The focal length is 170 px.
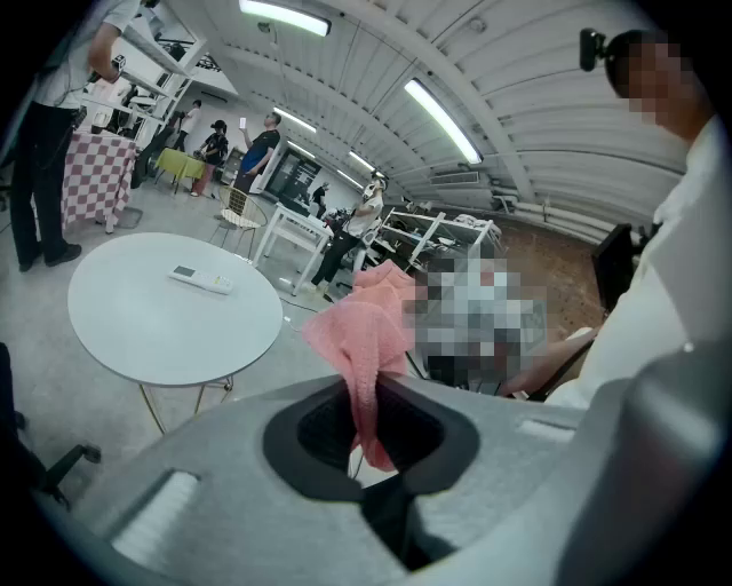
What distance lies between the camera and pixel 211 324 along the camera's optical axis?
0.851ft

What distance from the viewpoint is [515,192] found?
5.716ft

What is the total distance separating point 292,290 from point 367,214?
4.004 ft

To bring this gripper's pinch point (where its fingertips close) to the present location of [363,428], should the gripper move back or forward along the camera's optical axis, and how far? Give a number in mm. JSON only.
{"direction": "back", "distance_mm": 25}

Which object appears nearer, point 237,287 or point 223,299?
point 223,299

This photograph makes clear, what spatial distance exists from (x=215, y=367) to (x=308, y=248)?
159.2 cm

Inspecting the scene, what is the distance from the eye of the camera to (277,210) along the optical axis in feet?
4.572

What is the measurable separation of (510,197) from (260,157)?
3515 mm

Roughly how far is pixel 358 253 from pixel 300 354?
53.07 inches

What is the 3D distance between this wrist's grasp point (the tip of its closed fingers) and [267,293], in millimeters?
459

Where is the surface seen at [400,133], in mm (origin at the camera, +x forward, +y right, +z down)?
(2479, 641, -2779)

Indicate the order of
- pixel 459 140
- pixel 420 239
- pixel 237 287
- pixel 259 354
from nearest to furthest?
pixel 259 354, pixel 237 287, pixel 459 140, pixel 420 239

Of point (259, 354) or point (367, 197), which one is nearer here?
point (259, 354)

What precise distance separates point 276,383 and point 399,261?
2456mm

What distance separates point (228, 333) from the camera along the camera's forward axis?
27.1cm

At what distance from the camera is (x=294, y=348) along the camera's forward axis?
124.8 centimetres

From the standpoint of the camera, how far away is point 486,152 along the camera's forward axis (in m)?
1.661

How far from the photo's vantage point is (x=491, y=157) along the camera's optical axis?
5.494 ft

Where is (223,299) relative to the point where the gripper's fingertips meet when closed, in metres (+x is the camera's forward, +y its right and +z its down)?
(0.221, -0.332, -0.026)

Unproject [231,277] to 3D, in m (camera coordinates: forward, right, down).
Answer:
(0.413, -0.373, -0.027)

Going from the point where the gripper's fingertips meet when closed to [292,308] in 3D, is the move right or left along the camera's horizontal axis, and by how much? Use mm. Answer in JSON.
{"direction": "left", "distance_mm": 717}

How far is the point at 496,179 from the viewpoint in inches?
77.20

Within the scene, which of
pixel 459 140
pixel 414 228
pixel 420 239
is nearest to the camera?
pixel 459 140

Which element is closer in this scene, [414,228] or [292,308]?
[292,308]

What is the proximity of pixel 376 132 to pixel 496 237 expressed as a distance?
9.465 feet

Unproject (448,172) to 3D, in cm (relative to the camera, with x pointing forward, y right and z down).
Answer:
(265.5, 153.4, -211.4)

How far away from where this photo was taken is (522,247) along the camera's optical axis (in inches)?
74.39
